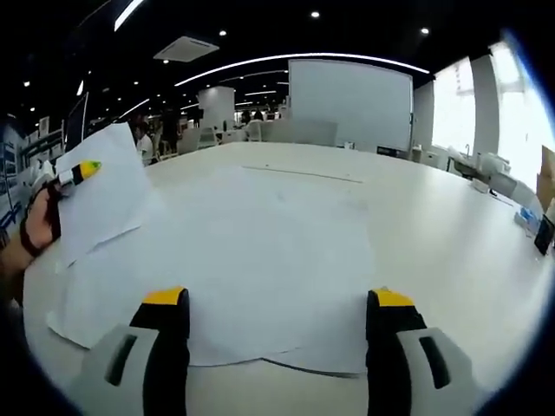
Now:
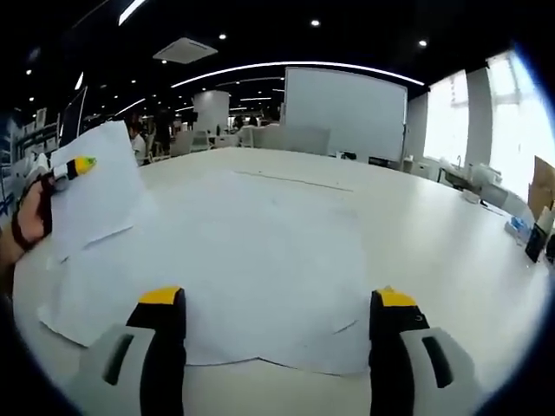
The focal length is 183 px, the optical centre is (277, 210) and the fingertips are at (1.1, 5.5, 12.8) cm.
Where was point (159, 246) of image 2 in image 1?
[168, 244]
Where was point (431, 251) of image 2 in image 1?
[439, 242]
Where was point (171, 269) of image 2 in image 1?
[177, 267]
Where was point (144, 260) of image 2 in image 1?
[152, 259]
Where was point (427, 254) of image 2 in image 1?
[435, 244]
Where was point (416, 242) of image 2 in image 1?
[424, 232]
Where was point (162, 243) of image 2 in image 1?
[171, 241]
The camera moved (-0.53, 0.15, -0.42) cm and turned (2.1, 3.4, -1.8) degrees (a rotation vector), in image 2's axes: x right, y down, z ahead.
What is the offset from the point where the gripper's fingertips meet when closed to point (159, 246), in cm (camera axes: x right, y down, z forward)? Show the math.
Same point in image 1: (168, 244)
Lens distortion: too large to triangulate
Depth by eye ~ 16.4 cm
Right of the camera ~ -12.7 cm
Down from the camera ~ 3.9 cm
From the fingertips = (right, down, depth) - fingertips = (-12.7, 3.9, 16.4) - (1.1, 5.5, 12.8) = (-13.8, -1.6, 3.6) cm
Between the fingers? no
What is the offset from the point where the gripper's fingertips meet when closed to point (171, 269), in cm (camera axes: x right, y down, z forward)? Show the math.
Same point in image 1: (177, 267)
Lens distortion: too large to triangulate
Depth by eye ~ 13.7 cm
Right of the camera ~ -9.5 cm
Down from the camera ~ 5.4 cm
From the fingertips = (right, down, depth) - fingertips = (-9.5, 5.4, 13.7) - (1.1, 5.5, 12.8) = (-10.6, -0.1, 0.9) cm
Between the fingers? no
